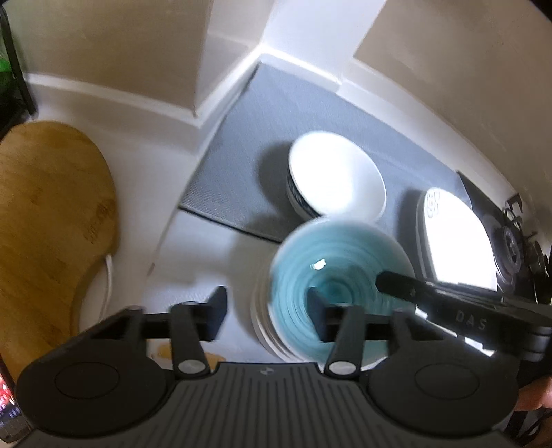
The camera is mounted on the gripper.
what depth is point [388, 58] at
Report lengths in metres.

Looks like 0.402 metres.

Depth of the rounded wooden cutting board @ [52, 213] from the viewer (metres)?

0.179 metres from the camera.

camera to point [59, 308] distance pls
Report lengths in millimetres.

Looks like 154 millimetres.

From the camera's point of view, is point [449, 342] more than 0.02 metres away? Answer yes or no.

yes

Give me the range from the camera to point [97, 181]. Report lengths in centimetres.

Somewhere near 21.0 centimetres.

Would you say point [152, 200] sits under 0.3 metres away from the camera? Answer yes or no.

yes

